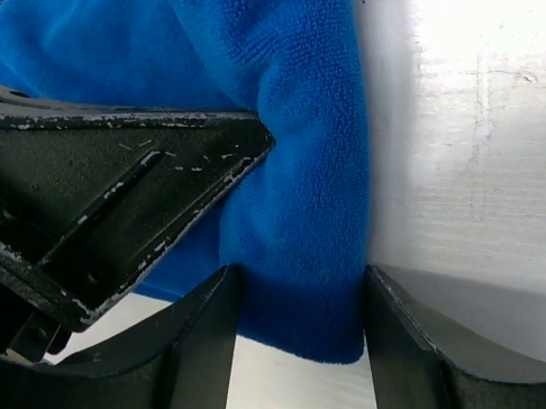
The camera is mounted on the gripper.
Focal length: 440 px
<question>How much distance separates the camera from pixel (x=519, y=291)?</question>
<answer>0.116 m.</answer>
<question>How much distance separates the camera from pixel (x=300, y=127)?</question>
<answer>0.127 m.</answer>
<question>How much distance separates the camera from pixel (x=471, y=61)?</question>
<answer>0.114 m.</answer>
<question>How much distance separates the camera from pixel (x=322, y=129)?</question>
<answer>0.124 m.</answer>
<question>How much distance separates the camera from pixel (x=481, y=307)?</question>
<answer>0.124 m.</answer>
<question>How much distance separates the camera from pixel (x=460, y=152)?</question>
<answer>0.120 m.</answer>
